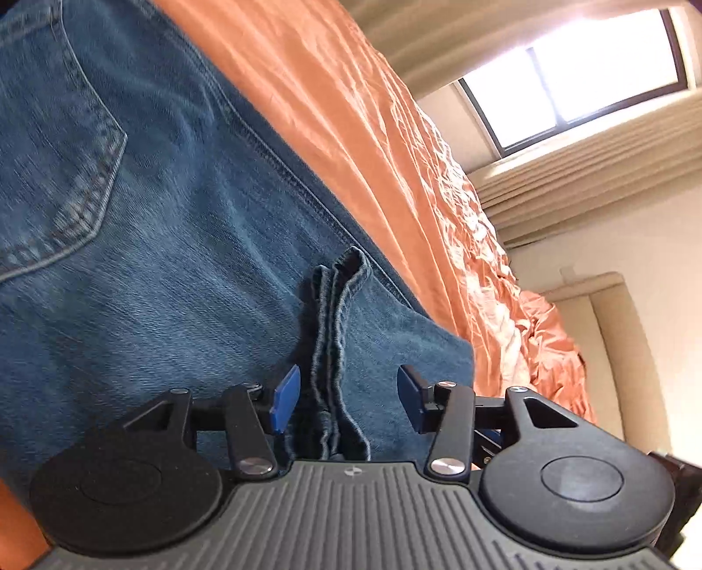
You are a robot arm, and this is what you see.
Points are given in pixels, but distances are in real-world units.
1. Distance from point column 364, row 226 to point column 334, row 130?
11.3 cm
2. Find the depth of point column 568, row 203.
159.6 cm
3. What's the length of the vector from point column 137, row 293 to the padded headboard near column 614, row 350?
179.7 cm
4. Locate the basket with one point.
not in this picture
